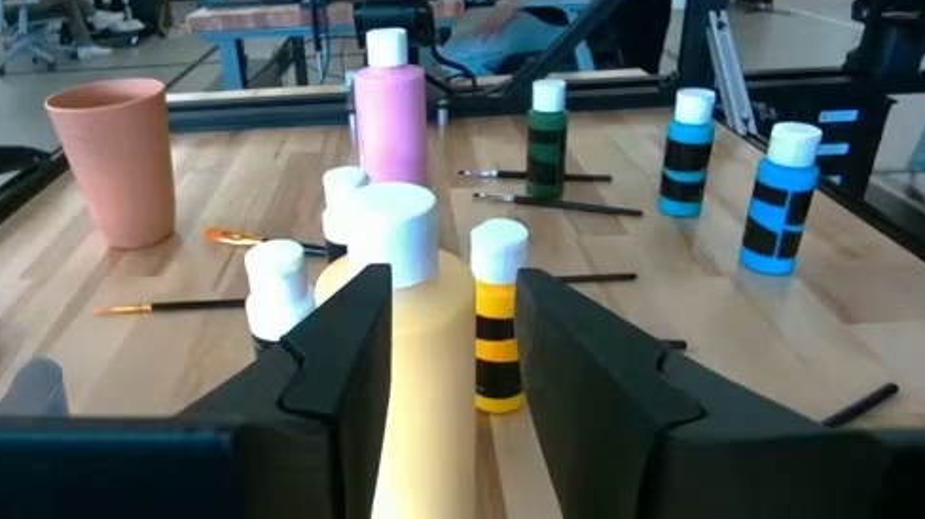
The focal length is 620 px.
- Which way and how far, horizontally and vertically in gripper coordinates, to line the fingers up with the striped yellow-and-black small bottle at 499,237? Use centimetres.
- 3.5 centimetres right, 5.8 centimetres down
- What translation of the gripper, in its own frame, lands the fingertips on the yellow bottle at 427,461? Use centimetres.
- 0.2 centimetres left, 8.3 centimetres down, 5.1 centimetres forward
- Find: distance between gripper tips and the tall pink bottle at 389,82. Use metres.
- about 0.312 metres
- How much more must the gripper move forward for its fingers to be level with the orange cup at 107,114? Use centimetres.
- about 33.0 centimetres
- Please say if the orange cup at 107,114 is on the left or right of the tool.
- left
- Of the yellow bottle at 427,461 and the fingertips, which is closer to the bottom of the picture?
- the yellow bottle at 427,461
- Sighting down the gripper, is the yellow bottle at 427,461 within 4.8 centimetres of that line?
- no
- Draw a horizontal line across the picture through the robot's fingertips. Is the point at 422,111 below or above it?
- above
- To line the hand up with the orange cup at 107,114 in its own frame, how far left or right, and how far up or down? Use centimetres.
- 21.9 centimetres left, 3.6 centimetres down
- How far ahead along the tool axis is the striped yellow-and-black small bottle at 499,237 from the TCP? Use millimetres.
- about 164 millimetres
